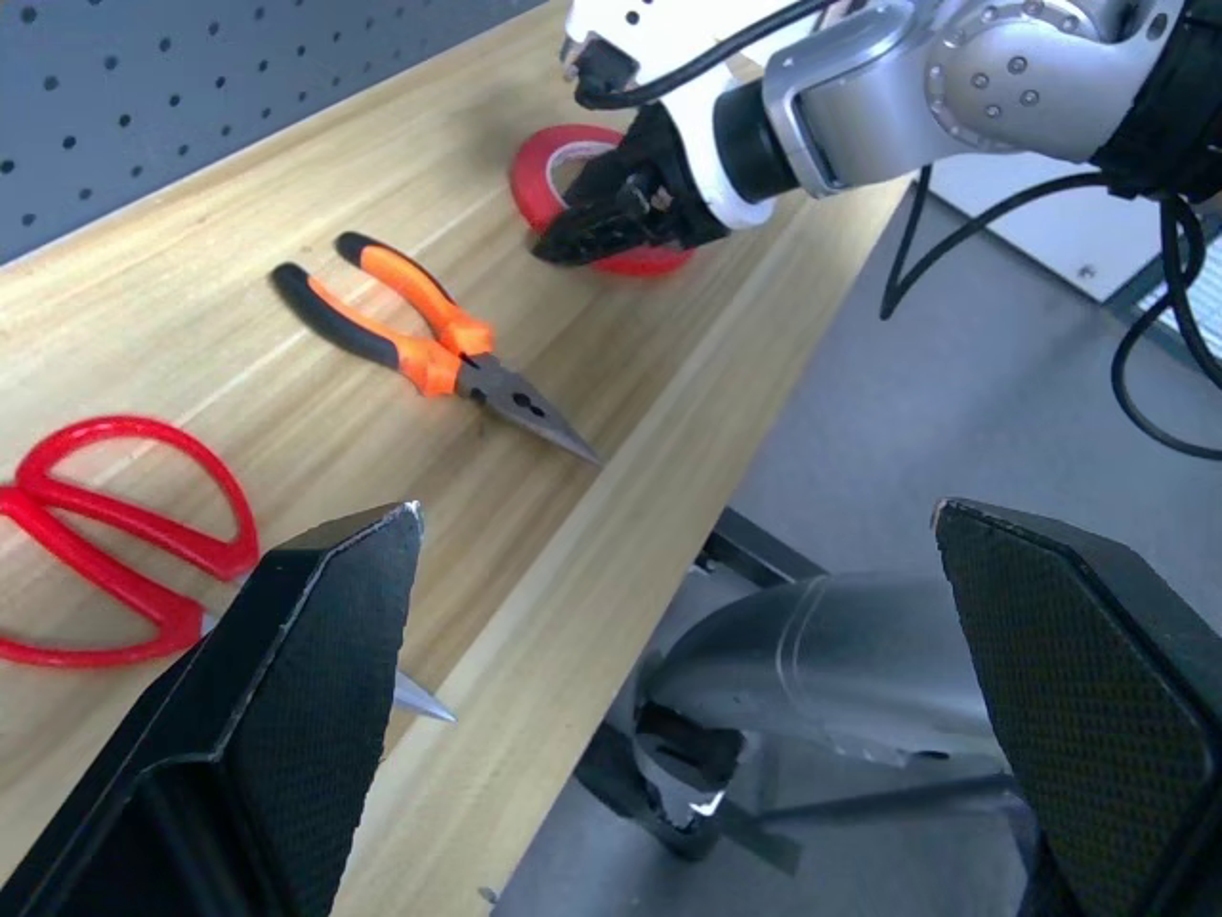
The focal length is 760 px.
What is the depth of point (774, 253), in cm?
46.3
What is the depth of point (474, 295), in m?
0.36
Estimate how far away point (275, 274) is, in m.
0.32
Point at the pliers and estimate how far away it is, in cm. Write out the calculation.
Pixel: (455, 363)
Opposite edges: (422, 393), (467, 313)
Span in pixels = sqrt((467 - 422)^2 + (393 - 313)^2) = 92 px
Physical span: about 4.1 cm
Depth = focal length * physical span / span in pixels = 760 * 4.1 / 92 = 33.9 cm
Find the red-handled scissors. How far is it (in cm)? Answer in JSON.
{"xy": [176, 610], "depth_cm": 23.6}
